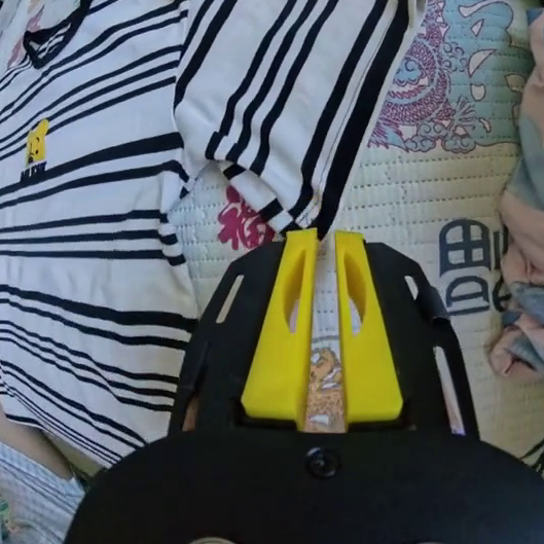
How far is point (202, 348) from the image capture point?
0.08 m

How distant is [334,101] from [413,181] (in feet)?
0.25

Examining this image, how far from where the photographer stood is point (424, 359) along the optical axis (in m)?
0.07

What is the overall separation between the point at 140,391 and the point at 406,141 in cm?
31.8

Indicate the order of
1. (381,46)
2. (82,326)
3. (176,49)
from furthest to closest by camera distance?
(82,326) > (176,49) > (381,46)

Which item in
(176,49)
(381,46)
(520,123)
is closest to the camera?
(520,123)

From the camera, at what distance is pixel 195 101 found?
0.20 metres

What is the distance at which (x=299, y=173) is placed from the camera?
0.595ft

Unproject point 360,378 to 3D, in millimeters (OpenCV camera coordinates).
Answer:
(20, 26, 65)

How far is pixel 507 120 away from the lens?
13.5 cm

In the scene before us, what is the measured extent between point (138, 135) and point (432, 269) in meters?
0.26

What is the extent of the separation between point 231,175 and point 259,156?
0.02 meters

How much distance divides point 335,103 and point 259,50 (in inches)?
3.05

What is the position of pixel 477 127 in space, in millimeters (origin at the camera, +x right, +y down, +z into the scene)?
(134, -96, 142)

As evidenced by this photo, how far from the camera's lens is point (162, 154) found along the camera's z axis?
0.717 ft

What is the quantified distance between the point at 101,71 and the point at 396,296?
1.123 feet

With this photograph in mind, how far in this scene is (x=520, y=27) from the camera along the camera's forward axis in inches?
4.42

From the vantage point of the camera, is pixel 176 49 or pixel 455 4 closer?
pixel 455 4

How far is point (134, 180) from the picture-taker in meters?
0.23

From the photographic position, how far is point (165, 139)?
0.22 m

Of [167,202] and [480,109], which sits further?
[167,202]

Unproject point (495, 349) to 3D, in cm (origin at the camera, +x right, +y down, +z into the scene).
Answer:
(14.9, 5.8, 15.6)

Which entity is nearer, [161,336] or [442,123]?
[442,123]
